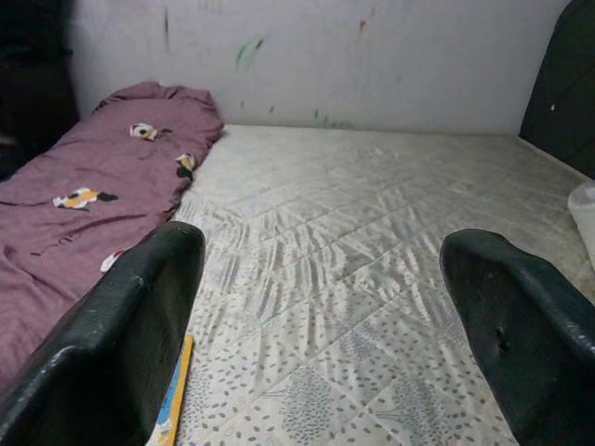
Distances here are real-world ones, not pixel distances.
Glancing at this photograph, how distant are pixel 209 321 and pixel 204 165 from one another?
0.648 metres

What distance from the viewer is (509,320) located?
72 mm

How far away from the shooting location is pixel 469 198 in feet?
3.288

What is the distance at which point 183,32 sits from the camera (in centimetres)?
136.7

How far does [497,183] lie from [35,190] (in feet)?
3.996

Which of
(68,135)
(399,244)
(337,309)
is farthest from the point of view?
(68,135)

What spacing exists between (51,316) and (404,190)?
32.85 inches

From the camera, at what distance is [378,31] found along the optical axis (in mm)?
1364

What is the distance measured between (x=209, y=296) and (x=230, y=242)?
0.169 meters

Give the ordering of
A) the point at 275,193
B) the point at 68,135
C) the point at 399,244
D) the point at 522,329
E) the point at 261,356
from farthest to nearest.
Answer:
the point at 68,135 > the point at 275,193 > the point at 399,244 > the point at 261,356 > the point at 522,329

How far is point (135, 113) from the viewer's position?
4.260ft

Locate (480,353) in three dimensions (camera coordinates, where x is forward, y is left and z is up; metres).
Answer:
(0.084, -0.040, -0.029)

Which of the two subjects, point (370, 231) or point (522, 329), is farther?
point (370, 231)

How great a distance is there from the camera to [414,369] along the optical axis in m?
0.516

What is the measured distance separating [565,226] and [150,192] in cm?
98.1

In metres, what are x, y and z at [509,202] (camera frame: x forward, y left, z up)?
(0.989, -0.542, 0.051)

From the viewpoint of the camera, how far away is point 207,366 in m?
0.509

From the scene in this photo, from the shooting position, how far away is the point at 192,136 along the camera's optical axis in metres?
1.236

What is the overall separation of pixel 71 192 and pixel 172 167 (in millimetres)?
244

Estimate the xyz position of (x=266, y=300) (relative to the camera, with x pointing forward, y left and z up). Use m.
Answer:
(0.625, 0.056, -0.130)

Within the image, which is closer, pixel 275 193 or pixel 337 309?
pixel 337 309

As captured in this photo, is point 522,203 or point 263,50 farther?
point 263,50

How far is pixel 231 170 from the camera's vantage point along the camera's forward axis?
3.598 ft
